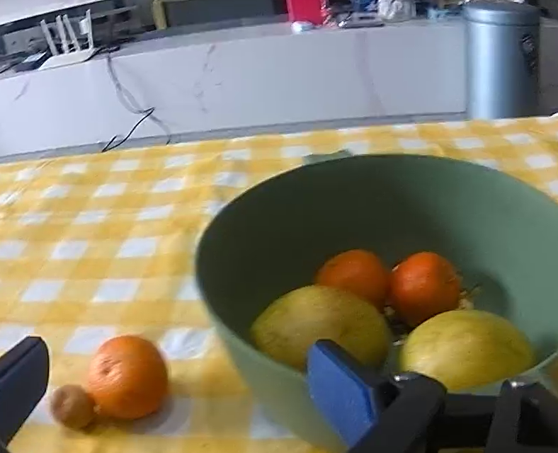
Q: What's the depth to the loose orange seen at (128, 376)?
Options: 16.4 inches | 9.8 inches | 5.9 inches | 3.6 inches
A: 9.8 inches
Q: Not the pixel distance, the real one: how far is the small brown fruit seen at (73, 405) from the loose orange seen at (128, 376)?
Options: 0.6 inches | 2.2 inches | 1.4 inches | 0.9 inches
A: 1.4 inches
Q: Looking at this photo, what's the depth of the small brown fruit seen at (73, 405)?
Options: 4.9 inches | 1.2 inches | 2.4 inches | 9.8 inches
A: 9.8 inches
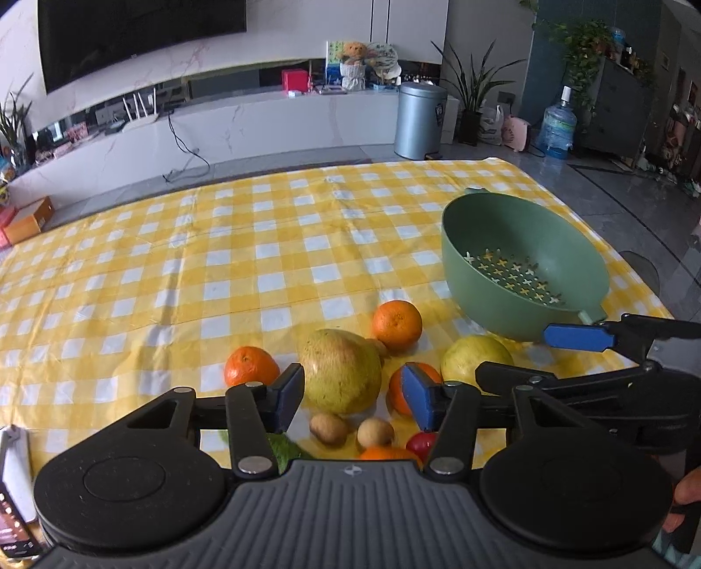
Q: What's the depth to the red tomato seen at (421, 444)?
Options: 8.5 inches | 13.8 inches | 5.2 inches | 3.2 inches
A: 8.5 inches
Q: Not the pixel distance, the real one: how far is the big yellow-green pear-shaped fruit seen at (342, 372) from the yellow checked cloth seen at (219, 245)?
Options: 16.1 inches | 10.6 inches | 7.0 inches
A: 10.6 inches
Q: Looking at this photo, what's the depth of the big yellow-green pear-shaped fruit seen at (342, 372)?
Options: 5.7 inches | 3.8 inches | 8.7 inches
A: 8.7 inches
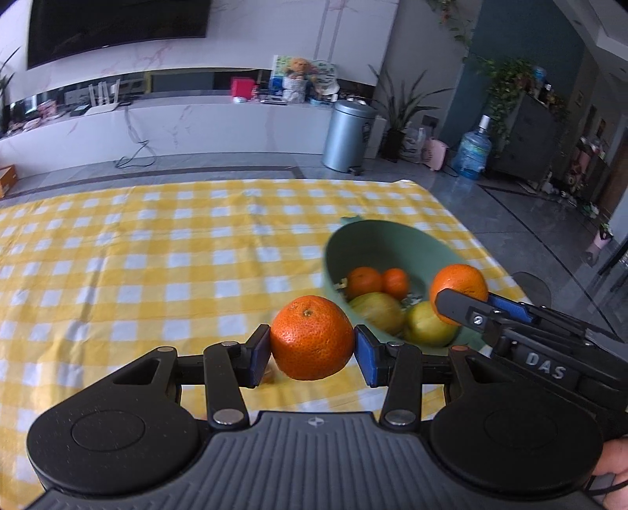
Q: What's the depth to the yellow checked tablecloth seen at (137, 267)?
Options: 63.5 inches | 29.1 inches | 138.9 inches | 13.3 inches
A: 13.3 inches
Q: Not the pixel distance, the real one: how far is the white TV bench seen at (196, 126) from the metal bin seen at (349, 135)?
Options: 34.2 inches | 23.7 inches
A: 34.2 inches
Q: Looking at this photo, what's the depth of the white TV bench seen at (196, 126)?
Options: 56.2 inches | 142.9 inches | 89.6 inches
A: 56.2 inches
